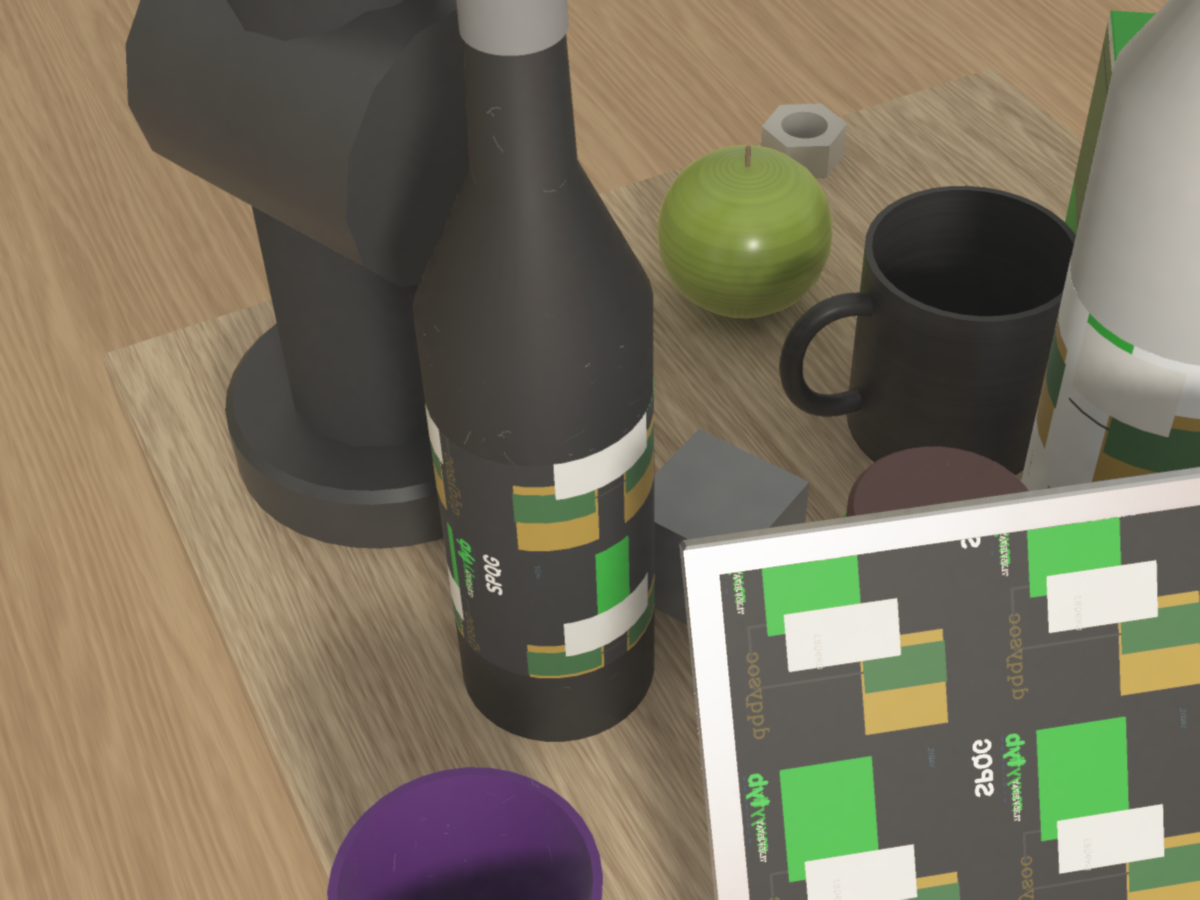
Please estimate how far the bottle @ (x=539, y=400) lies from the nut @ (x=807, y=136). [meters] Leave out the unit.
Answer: 0.439
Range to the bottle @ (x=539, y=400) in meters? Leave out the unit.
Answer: 0.507
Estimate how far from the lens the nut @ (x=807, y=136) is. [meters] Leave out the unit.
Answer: 0.898
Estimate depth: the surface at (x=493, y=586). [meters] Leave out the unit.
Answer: 0.576
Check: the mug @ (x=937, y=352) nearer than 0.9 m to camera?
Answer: yes
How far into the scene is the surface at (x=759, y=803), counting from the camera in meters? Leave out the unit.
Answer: 0.485
